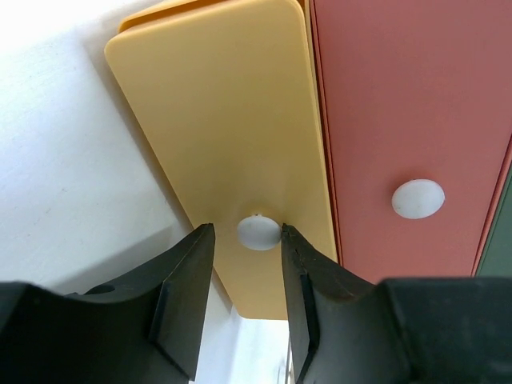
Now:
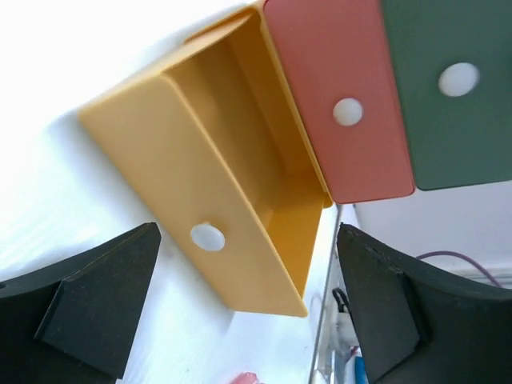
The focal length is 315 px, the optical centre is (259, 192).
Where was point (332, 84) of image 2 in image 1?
[410, 156]
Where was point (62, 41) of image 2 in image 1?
out of view
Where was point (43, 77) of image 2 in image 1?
out of view
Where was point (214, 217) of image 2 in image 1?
moved
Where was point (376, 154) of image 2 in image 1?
[435, 257]
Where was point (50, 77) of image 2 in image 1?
out of view
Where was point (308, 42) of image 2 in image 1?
[394, 77]
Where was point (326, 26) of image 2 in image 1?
[444, 53]
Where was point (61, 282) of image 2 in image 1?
on the gripper
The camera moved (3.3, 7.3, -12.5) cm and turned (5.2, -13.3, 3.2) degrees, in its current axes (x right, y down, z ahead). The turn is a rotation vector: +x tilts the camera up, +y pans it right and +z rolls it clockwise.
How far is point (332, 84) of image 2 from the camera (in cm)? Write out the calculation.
Match in image 1: (410, 156)
Lens distortion: small
With the camera's turn undone = (410, 156) rotated by (-5.2, 13.3, -3.2) degrees = (509, 170)
Shift in x = 509 - 332 = 177 px
Pixels from centre = 509 - 259 = 250 px
Depth = (focal length · move right - pixels from centre · move ahead) / shift = (315 · 3.3 - 250 · (-12.5)) / 177 = (1039.5 - (-3125)) / 177 = 4164.5 / 177 = 23.5 cm
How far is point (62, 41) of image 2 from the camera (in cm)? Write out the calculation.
Match in image 1: out of view, so can't triangulate
Estimated depth ≈ 16.6 cm
